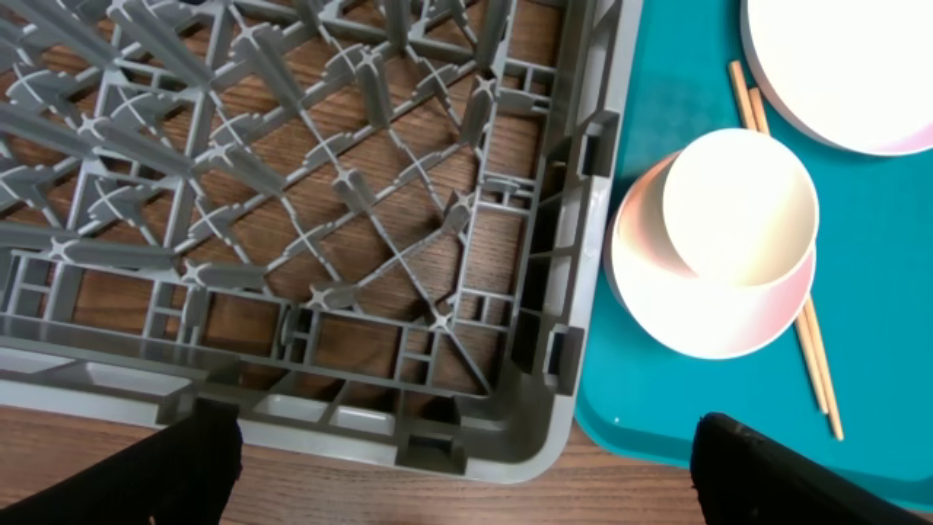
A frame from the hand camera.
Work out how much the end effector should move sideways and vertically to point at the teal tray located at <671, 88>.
right 13.6 cm / up 3.9 cm
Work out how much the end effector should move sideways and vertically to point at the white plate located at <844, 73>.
right 25.6 cm / up 4.8 cm
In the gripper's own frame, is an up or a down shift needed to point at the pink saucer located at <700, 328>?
down
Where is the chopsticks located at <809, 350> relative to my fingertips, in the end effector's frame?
right 22.8 cm / down 11.6 cm / forward 18.4 cm
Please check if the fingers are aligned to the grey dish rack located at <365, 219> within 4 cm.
no
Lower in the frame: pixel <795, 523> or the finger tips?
pixel <795, 523>
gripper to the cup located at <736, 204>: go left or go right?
right
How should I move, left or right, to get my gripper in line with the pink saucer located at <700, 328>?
right
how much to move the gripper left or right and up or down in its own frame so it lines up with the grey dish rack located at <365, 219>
left 6.3 cm / down 3.2 cm
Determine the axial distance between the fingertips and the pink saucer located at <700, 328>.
15.5 cm
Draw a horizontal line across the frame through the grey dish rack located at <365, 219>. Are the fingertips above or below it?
below
